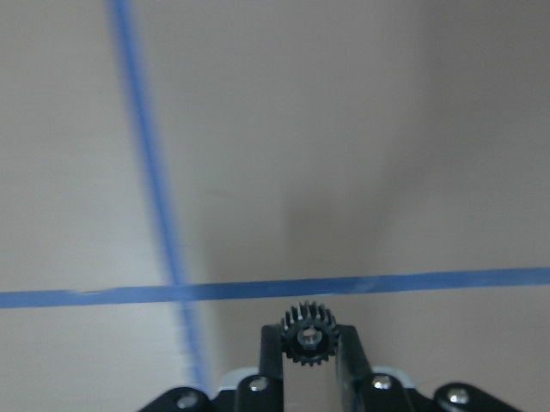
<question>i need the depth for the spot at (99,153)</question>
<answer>Around 22.0 centimeters.</answer>
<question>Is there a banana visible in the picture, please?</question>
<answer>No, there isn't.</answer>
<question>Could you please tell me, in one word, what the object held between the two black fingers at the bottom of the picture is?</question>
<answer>Gear</answer>
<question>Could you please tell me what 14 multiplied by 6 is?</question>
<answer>14 multiplied by 6 is 84.</answer>
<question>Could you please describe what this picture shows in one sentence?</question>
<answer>A black gripper holds a small dark toothed gear above a pale surface marked with two crossing strips of blue tape.</answer>
